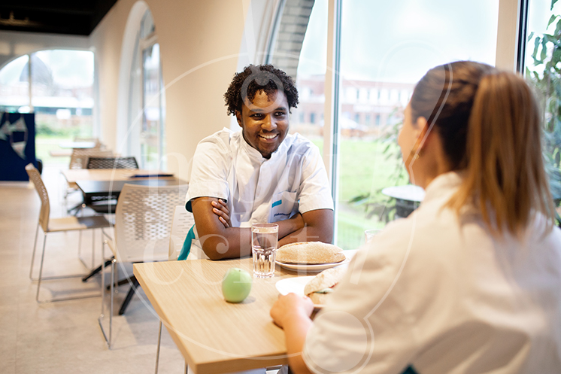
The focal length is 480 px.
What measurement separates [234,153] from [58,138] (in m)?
11.5

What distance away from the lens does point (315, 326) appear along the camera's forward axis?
82 cm

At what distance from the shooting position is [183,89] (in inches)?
174

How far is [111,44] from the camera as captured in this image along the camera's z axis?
826 centimetres

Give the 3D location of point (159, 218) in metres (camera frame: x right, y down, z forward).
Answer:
(-0.68, 0.18, 2.67)

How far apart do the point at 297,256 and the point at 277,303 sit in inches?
14.7

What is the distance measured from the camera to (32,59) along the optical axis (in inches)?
435

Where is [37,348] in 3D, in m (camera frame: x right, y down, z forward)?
(-1.25, 0.83, 2.45)

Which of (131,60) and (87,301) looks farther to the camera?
(131,60)

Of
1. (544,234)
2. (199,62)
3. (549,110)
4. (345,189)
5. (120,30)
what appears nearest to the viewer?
(544,234)

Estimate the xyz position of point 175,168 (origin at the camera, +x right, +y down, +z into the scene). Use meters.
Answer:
(-1.08, -0.19, 4.91)

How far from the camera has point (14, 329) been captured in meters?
2.65

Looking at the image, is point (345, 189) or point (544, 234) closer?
point (544, 234)

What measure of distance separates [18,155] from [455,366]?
922 centimetres

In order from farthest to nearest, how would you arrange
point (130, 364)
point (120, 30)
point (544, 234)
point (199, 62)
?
point (120, 30)
point (199, 62)
point (130, 364)
point (544, 234)

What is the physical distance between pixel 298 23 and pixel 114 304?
2251 millimetres

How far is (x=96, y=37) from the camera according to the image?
9.96 meters

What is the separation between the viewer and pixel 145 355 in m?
2.42

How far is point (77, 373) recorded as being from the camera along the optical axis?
221 centimetres

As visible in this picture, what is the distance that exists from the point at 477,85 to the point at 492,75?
0.09 feet

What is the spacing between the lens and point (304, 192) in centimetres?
186

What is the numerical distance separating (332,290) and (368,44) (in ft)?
4.63

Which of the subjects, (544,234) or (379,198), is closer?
(544,234)
